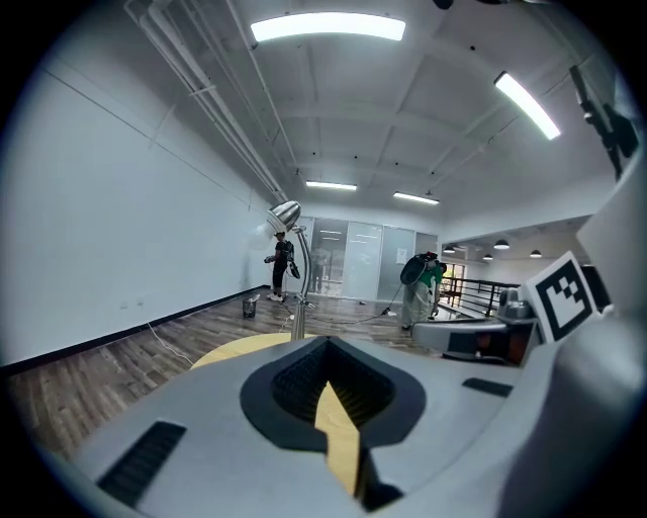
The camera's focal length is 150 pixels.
Point [399, 300] is less than 2 meters from camera, true?
nope

Point [411, 150] is less than 6.8 meters from camera, true?
yep

Point [369, 304] is less than 2.7 meters from camera, true?
nope

Point [292, 135] is less than 5.9 meters from camera, true?
yep

Point [428, 178] is less than 2 meters from camera, true?
nope

